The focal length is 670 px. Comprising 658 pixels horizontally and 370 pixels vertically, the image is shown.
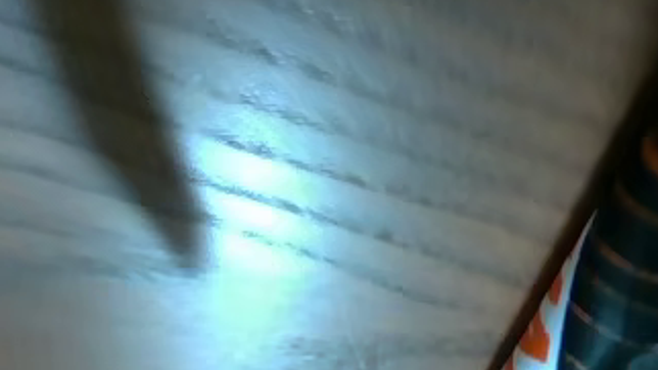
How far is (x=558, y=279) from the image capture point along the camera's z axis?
0.384ft

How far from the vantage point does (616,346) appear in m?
0.110

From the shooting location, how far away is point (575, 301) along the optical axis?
11.2 centimetres

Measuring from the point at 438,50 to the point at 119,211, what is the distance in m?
0.053

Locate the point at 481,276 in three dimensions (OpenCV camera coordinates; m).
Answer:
(0.028, 0.017, 0.118)

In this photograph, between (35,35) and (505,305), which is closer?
(35,35)

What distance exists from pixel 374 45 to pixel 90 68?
3.7 centimetres

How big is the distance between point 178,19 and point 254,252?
40 mm

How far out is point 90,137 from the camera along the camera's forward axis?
0.319 feet

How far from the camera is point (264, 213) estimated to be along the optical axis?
107mm

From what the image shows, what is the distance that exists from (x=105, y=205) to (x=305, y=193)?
30 mm

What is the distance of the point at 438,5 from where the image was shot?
88mm

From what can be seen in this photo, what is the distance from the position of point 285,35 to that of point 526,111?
0.122 feet

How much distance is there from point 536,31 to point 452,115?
0.017 metres

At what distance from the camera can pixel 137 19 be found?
0.289 ft

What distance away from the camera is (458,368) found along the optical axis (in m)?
0.134

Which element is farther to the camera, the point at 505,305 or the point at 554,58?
the point at 505,305

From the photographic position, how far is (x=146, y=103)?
9.5cm

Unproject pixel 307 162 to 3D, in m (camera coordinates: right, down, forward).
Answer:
(-0.003, -0.003, 0.102)

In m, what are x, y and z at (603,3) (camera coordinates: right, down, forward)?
(0.038, -0.025, 0.089)

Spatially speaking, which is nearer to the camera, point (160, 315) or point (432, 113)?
point (432, 113)
